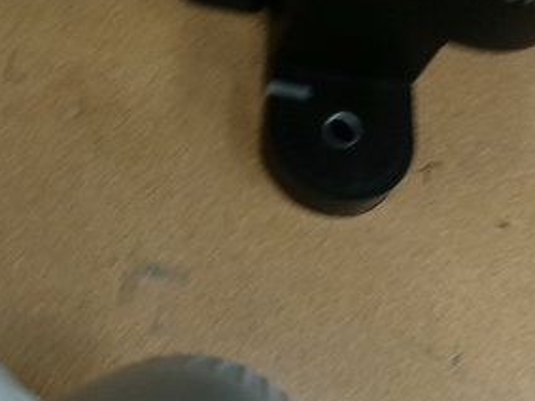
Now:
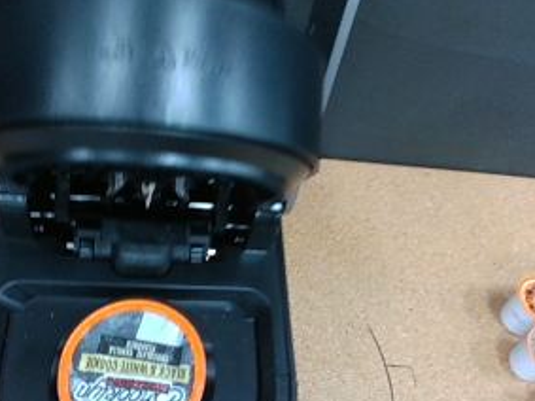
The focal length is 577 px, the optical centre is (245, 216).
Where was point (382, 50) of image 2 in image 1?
out of view
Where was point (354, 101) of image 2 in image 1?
out of view
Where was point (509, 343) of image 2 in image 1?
out of view
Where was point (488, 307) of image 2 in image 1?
out of view
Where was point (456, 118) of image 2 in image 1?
out of view
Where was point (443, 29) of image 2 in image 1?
out of view
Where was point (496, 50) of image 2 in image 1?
out of view
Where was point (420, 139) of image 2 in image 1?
out of view
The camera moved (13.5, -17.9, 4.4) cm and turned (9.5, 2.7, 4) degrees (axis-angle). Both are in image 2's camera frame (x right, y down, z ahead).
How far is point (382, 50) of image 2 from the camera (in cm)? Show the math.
In image 1: out of view, so can't triangulate
Depth by eye ~ 49.4 cm
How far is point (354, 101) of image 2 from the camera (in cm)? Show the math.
In image 1: out of view, so can't triangulate
Depth by eye ~ 55.7 cm
